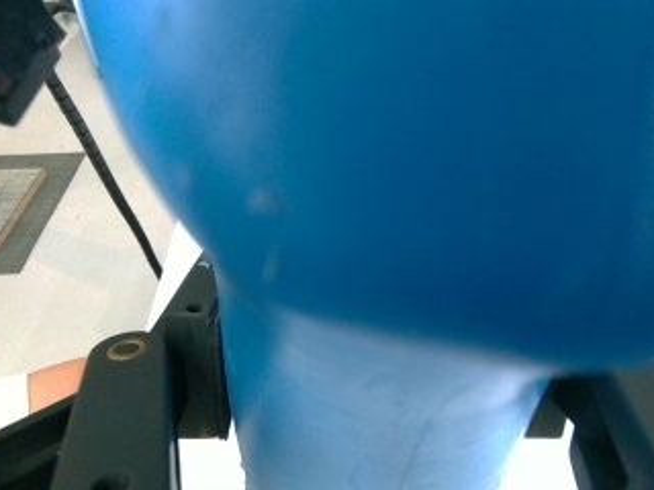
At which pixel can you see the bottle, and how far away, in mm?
[366, 407], 60 mm

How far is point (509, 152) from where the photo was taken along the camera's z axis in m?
0.036

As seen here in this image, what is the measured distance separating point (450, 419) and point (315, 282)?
3.2 centimetres

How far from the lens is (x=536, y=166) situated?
36 millimetres

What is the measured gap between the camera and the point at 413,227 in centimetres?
4.0

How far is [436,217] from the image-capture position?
0.039 meters

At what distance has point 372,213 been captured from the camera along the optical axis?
0.131 ft

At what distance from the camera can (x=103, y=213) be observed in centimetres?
83.1

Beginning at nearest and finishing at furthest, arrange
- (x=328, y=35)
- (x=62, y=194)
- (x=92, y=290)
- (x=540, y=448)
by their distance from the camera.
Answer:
1. (x=328, y=35)
2. (x=540, y=448)
3. (x=92, y=290)
4. (x=62, y=194)

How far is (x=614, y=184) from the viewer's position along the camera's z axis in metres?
0.037

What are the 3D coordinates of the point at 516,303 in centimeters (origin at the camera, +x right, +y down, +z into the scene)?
(1.8, 0.6, 4.4)

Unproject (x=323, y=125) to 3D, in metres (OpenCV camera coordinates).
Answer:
(0.000, -0.010, 0.036)

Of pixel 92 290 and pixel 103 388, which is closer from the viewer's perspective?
pixel 103 388

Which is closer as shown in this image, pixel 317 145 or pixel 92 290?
pixel 317 145

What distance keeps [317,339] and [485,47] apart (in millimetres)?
34

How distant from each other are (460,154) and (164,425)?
4.8 centimetres

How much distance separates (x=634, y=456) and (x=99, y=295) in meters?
0.767

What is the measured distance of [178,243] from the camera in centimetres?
37.1
